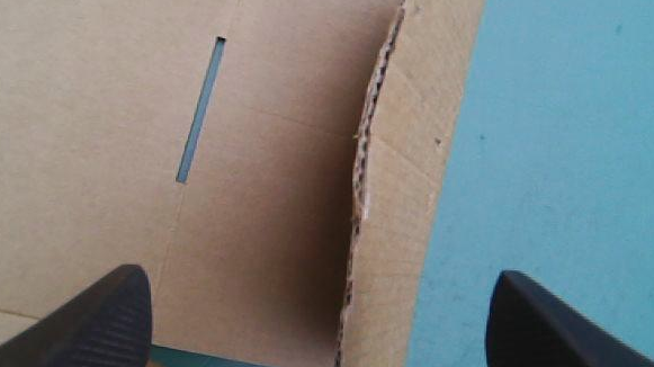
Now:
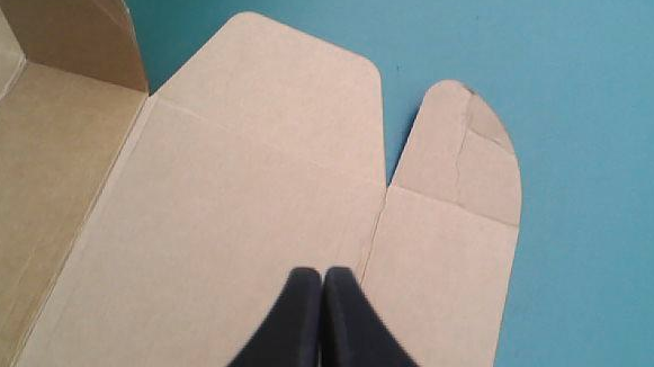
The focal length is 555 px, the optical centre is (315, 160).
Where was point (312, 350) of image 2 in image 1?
on the gripper
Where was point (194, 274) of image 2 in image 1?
out of view
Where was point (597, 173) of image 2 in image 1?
out of view
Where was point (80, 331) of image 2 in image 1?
out of view
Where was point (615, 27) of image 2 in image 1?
out of view
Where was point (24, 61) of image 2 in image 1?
out of view
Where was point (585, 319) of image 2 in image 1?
out of view
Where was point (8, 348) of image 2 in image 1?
out of view
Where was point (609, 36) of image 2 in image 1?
out of view
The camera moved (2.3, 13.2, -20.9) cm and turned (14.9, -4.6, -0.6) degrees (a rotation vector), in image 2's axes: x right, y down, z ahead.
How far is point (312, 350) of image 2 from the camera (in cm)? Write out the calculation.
Same point in image 1: it moves with the camera, so can't triangulate
Depth by eye: about 8.7 cm
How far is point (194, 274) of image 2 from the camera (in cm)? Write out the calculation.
Same point in image 1: out of view, so can't triangulate
Depth by eye: about 36.6 cm
